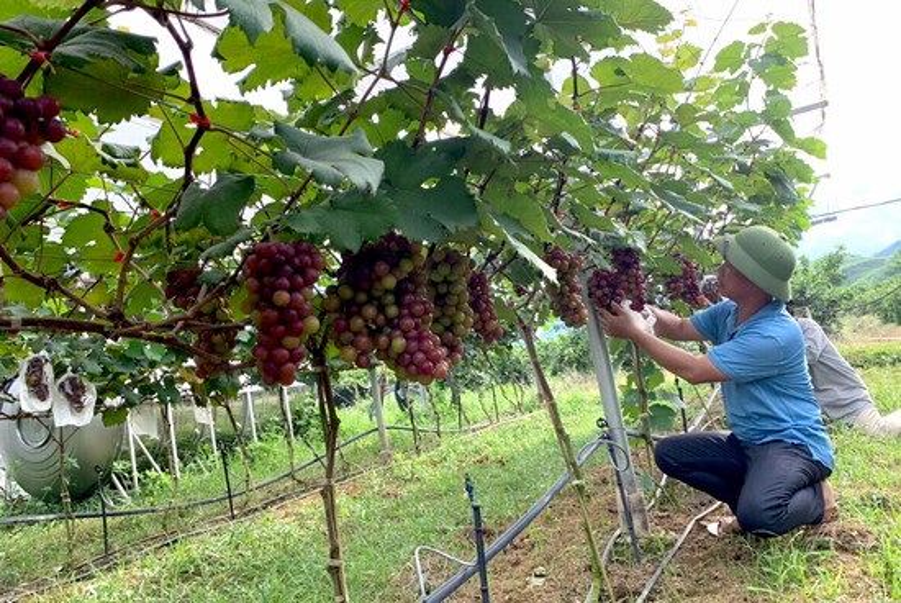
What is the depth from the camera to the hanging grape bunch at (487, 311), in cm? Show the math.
Opposite edges: (472, 272), (493, 342)
Actual span across the line of sight ≈ 19.0 cm
Span in pixels = √((493 − 472)² + (342 − 272)²) = 73 px
Focal length ≈ 640 px
Depth = focal length × actual span ÷ span in pixels = 640 × 19.0 ÷ 73 = 166.6 cm
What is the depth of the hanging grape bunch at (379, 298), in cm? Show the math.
Opposite edges: (397, 233), (398, 377)
Actual span across the line of sight ≈ 26.1 cm
Span in pixels = √((398 − 397)² + (377 − 233)²) = 144 px
Depth = focal length × actual span ÷ span in pixels = 640 × 26.1 ÷ 144 = 116.0 cm
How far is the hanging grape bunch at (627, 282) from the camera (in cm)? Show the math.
Opposite edges: (621, 246), (642, 310)
Actual span across the line of sight ≈ 27.0 cm
Span in pixels = √((642 − 621)² + (310 − 246)²) = 67 px
Depth = focal length × actual span ÷ span in pixels = 640 × 27.0 ÷ 67 = 257.9 cm
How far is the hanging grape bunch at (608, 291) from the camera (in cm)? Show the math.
Opposite edges: (606, 269), (606, 309)
Actual span across the line of sight ≈ 16.4 cm
Span in pixels = 309 − 269 = 40 px
Depth = focal length × actual span ÷ span in pixels = 640 × 16.4 ÷ 40 = 262.4 cm
